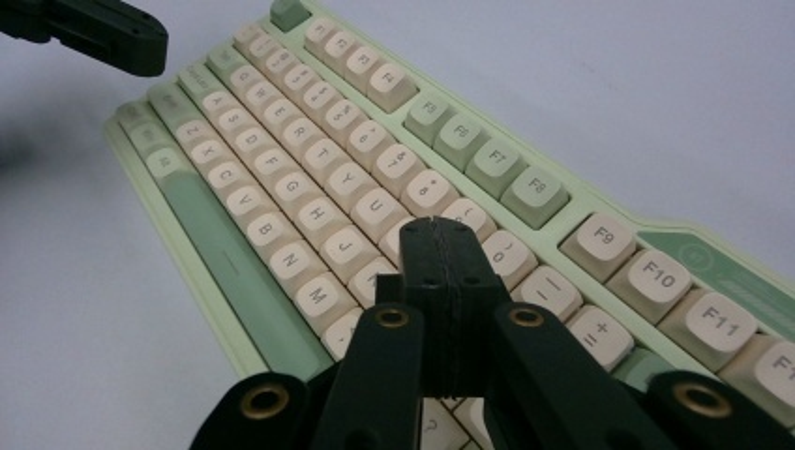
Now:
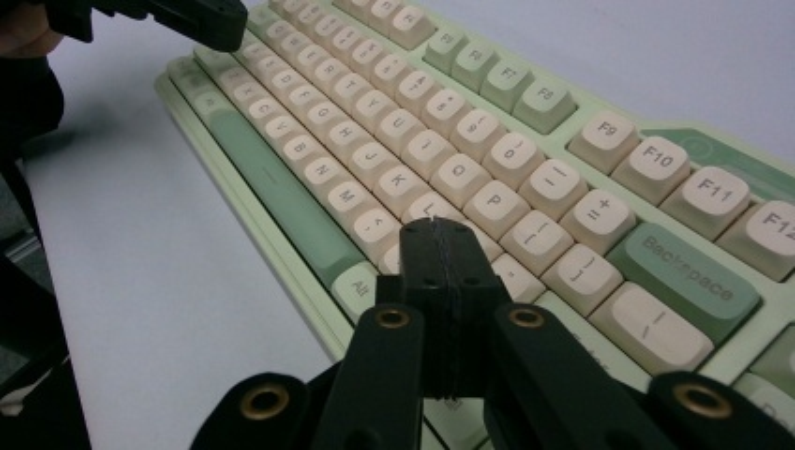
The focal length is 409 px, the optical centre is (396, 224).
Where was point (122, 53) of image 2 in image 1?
[69, 80]
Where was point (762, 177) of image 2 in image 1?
[764, 298]
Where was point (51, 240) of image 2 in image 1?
out of view
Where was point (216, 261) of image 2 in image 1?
[172, 349]
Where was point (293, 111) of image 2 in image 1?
[261, 180]
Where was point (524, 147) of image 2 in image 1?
[514, 249]
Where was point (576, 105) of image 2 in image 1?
[569, 196]
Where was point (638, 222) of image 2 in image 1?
[636, 343]
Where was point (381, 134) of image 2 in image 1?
[357, 217]
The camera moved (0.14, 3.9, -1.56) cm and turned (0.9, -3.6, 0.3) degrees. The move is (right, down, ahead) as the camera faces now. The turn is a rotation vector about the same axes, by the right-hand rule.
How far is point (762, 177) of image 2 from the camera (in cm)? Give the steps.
In image 1: (764, 298)
Lens distortion: small
With the camera's turn undone = (764, 298) rotated by (-0.9, 3.6, -0.3) degrees = (815, 307)
Parallax in y = 307 - 177 = 130 px
Pixels from centre = 307 - 224 = 83 px
Depth = (focal length × move down - pixels from centre × move ahead) / parallax = (409 × 3.9 - 83 × (-1.56)) / 130 = (1595.1 - (-129.48)) / 130 = 1724.58 / 130 = 13.3 cm
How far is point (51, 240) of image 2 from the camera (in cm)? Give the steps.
In image 1: out of view, so can't triangulate
Depth ≈ 22.1 cm
